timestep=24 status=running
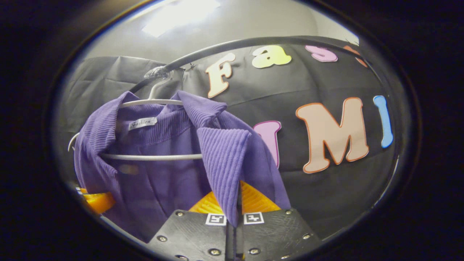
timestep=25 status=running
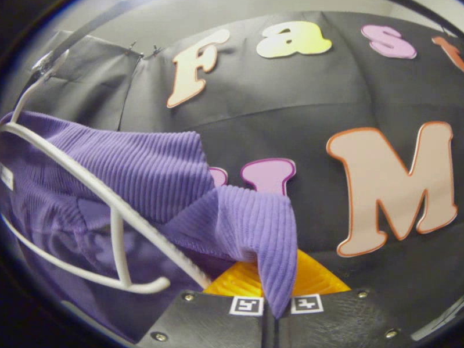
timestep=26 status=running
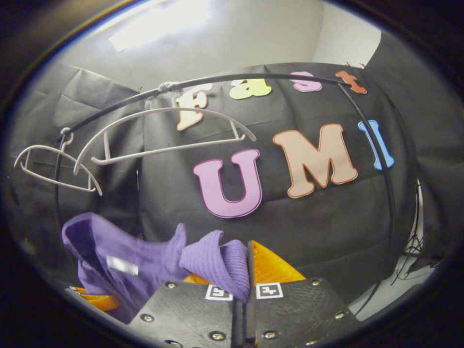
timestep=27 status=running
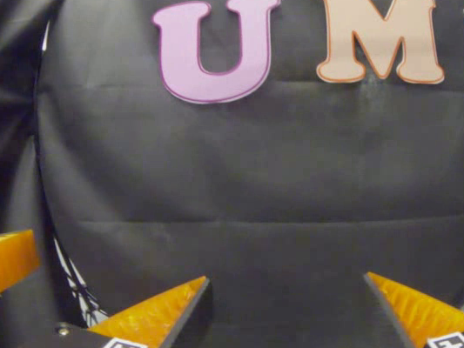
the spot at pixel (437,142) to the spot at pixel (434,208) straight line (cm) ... 20
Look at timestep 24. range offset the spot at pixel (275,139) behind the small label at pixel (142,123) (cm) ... 30
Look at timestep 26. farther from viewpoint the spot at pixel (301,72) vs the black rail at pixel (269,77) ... spot at pixel (301,72)
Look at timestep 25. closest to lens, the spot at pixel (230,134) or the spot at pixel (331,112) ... spot at pixel (331,112)
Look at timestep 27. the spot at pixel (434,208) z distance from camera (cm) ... 57
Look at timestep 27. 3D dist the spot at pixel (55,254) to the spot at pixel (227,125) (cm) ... 56
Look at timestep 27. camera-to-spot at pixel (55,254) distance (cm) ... 57
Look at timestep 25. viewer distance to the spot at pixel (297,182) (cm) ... 36
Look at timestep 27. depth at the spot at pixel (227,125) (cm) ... 59
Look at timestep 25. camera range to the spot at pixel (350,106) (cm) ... 31
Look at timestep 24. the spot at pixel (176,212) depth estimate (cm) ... 6
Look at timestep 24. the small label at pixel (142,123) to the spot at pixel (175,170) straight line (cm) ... 10
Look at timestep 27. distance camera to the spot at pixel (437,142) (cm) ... 54
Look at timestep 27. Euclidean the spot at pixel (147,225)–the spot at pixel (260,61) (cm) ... 49
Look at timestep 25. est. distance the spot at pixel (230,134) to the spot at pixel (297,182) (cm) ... 20
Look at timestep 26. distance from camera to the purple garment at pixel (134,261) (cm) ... 13
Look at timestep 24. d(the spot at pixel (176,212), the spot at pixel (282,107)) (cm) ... 48
